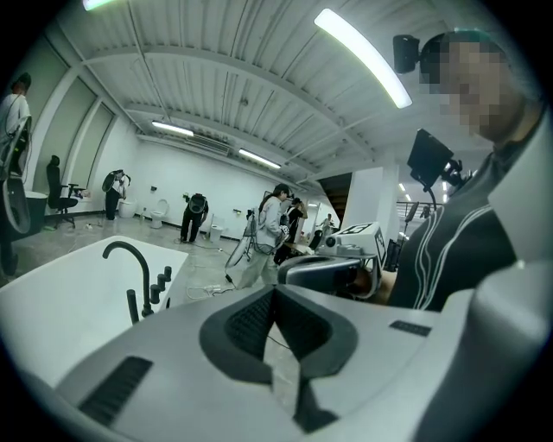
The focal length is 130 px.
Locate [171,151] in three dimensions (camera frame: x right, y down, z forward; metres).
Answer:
(-3.093, -2.120, 3.063)

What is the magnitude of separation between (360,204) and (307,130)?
5.814 feet

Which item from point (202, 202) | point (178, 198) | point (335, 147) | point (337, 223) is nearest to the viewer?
point (335, 147)

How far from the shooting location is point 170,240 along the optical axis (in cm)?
238.9

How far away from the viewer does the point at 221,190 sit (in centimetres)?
381.8

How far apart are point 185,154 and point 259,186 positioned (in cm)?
257.1

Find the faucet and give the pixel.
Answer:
(145, 276)

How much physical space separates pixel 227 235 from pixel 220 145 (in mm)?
2652

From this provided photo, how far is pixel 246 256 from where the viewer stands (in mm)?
2915

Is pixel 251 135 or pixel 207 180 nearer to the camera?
pixel 251 135

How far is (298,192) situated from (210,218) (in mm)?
3180

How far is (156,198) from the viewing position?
10.062 ft

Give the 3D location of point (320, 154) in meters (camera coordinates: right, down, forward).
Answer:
(1.057, -1.533, 2.719)

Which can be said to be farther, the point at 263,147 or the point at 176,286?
the point at 263,147

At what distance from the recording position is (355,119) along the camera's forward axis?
1.425m

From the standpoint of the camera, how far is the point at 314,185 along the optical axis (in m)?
4.397

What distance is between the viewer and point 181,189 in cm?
335.2

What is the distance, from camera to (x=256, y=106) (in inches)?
67.75
